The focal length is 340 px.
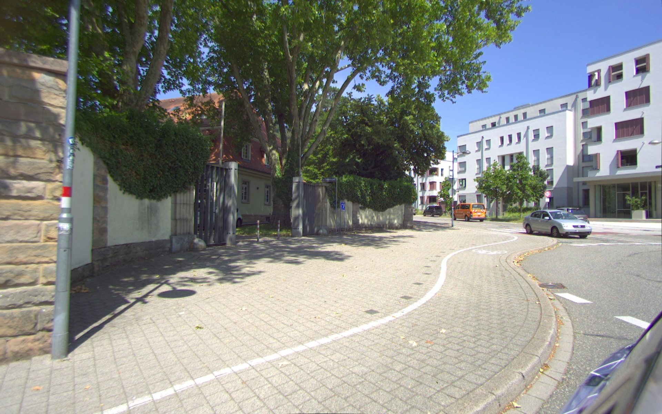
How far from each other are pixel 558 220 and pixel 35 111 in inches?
841

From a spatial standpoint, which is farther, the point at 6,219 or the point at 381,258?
the point at 381,258

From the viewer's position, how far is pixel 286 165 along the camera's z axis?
21.6 meters

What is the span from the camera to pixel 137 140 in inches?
328

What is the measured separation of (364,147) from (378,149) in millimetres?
1581

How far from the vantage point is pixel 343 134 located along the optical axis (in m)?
27.7

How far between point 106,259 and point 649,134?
4441 cm

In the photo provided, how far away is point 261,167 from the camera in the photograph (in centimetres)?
3295

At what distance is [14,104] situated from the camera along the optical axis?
3.27m

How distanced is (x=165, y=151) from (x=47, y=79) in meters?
5.97

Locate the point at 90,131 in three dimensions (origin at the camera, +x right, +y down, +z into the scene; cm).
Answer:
(-475, -138, 690)

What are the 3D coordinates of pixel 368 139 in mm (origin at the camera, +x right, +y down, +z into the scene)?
(3451, -5000, 28230)

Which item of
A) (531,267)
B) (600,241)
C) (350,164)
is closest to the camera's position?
(531,267)

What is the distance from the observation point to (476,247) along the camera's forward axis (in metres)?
12.2

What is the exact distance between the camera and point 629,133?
113 feet

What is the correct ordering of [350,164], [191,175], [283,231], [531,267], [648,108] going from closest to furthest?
[531,267] < [191,175] < [283,231] < [350,164] < [648,108]

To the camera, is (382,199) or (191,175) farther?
(382,199)

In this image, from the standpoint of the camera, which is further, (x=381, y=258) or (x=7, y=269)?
(x=381, y=258)

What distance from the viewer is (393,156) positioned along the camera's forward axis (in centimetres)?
2678

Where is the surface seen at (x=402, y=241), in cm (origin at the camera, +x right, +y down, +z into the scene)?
(330, 159, 1481)

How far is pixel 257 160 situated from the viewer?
108ft

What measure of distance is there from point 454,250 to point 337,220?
10574 millimetres

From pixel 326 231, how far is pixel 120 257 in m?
12.4
